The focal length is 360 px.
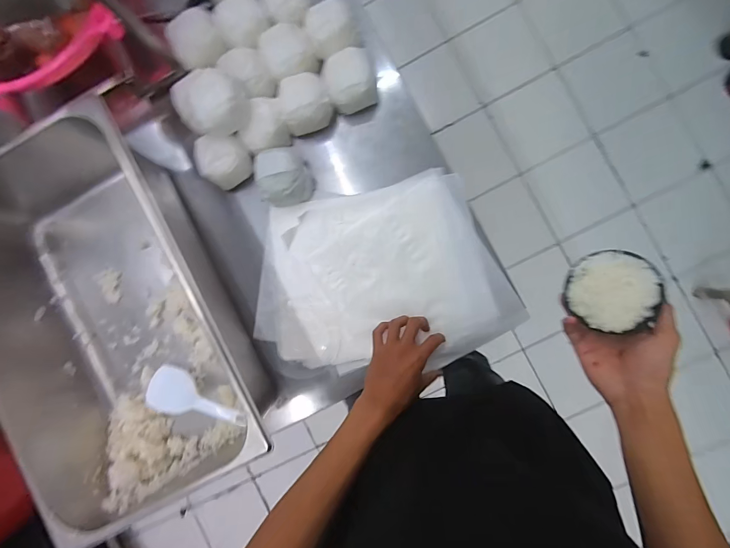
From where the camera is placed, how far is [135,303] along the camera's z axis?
1.980 feet

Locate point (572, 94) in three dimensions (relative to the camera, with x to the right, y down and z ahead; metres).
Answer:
(0.804, -0.695, 1.379)

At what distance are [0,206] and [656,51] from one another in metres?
1.98

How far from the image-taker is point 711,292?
1.19 m

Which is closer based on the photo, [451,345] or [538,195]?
[451,345]

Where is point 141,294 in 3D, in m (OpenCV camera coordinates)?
(-0.380, 0.036, 0.606)

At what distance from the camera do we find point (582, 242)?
1.31m

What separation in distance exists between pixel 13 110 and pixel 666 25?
1.94 meters

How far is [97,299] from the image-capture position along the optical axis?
0.60 meters

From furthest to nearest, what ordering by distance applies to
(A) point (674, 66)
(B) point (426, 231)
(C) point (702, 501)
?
(A) point (674, 66) > (B) point (426, 231) > (C) point (702, 501)

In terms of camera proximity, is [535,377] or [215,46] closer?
[215,46]

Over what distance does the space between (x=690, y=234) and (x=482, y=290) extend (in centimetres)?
135.2

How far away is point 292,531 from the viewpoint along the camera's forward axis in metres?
0.36

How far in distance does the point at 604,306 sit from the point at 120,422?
2.338 feet

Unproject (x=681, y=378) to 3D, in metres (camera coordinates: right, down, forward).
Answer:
(1.315, 0.431, 1.479)

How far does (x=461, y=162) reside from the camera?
139.9 centimetres

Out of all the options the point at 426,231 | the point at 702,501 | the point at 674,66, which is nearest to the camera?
the point at 702,501

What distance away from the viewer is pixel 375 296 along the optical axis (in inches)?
22.30

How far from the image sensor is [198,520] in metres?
1.47

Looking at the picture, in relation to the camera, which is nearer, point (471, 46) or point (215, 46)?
point (215, 46)

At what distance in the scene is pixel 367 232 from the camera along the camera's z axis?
559 millimetres

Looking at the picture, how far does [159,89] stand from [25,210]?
32.2 cm

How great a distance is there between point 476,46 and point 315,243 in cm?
131.8
